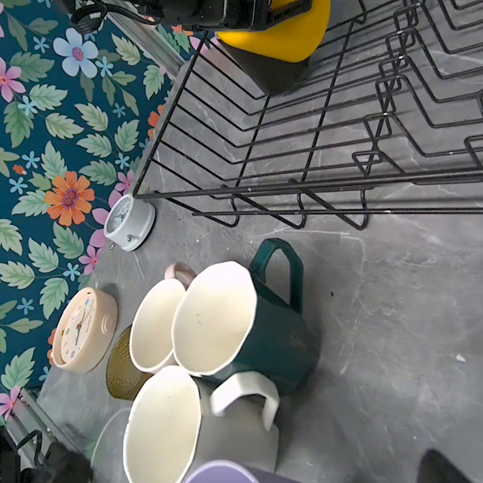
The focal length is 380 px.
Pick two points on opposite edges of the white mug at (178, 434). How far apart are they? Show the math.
Actual size ≈ 12.3 cm
Opposite edges: (125, 434), (278, 434)
Size in pixels = 278 - 125 = 153 px
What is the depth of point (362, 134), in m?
0.408
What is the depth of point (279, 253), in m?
0.421
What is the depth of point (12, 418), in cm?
70.5
